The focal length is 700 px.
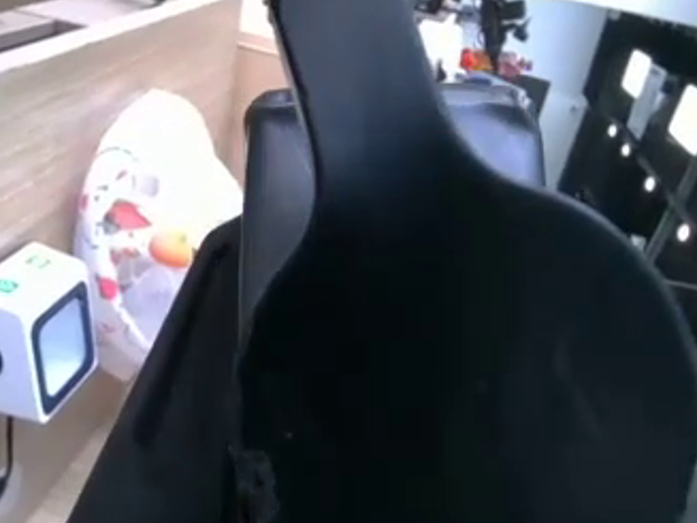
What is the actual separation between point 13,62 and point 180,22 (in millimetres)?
311

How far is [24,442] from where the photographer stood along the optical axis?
66.9 centimetres

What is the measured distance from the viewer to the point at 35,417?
21.00 inches

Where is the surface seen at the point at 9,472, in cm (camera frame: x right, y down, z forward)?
(-33.0, 20.6, 64.9)

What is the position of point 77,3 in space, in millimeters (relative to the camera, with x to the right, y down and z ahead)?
(-314, -299, 789)

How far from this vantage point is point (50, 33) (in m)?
0.706

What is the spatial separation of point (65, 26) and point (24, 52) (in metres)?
0.214

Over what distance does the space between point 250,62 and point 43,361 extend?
63.5 cm

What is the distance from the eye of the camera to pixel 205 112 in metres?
0.943

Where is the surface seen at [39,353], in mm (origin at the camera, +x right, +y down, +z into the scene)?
(-240, 71, 521)

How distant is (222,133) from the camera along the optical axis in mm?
1038

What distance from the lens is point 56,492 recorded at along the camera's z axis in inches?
29.59

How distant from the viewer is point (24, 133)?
1.748 ft

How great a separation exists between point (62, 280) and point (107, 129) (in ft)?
0.621

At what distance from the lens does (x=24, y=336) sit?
1.649 feet

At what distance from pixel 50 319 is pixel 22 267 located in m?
0.051

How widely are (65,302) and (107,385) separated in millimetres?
330

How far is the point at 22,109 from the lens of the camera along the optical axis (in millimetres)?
521
